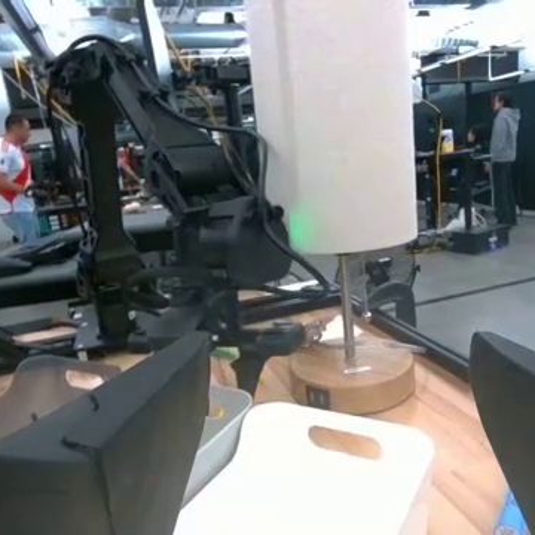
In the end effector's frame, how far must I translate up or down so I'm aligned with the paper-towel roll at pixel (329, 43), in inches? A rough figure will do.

4 up

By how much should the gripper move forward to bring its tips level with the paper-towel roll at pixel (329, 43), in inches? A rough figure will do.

13

